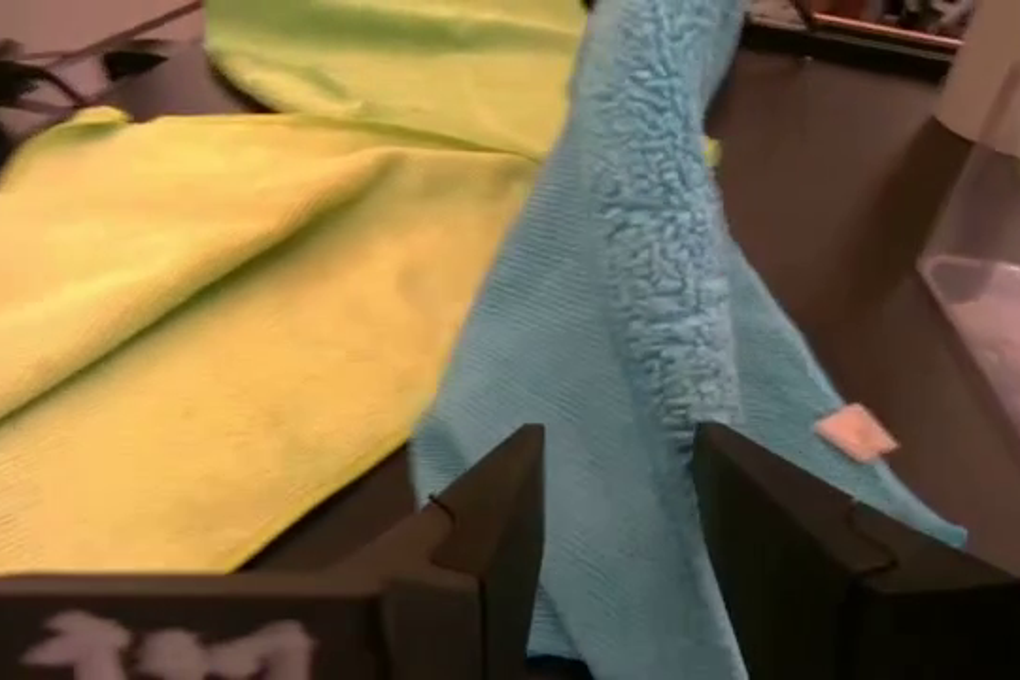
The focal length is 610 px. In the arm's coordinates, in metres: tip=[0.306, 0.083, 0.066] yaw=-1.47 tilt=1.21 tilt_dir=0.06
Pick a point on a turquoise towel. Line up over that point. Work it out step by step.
Turquoise towel: pixel (652, 284)
Going straight down, the gripper lands at: (581, 567)
Gap right in the picture: about 0.006 m
Gap up in the picture: about 0.031 m
Picture right, in the arm's axes = (cos(yaw), sin(yaw)) = (cos(-1.47), sin(-1.47)) = (0.101, -0.995)
Picture up, in the arm's axes = (-sin(yaw), cos(yaw)) = (0.995, 0.101)
Move = gap right * picture right + gap up * picture up = 0.006 * (0.101, -0.995) + 0.031 * (0.995, 0.101) = (0.031, -0.003) m
Target = tip + move = (0.306, 0.083) + (0.031, -0.003) = (0.337, 0.080) m
Length of the move = sqrt(0.031^2 + (-0.003)^2) = 0.031 m
Lined up to begin with (within 0.02 m)? 0.031 >= 0.02, so no
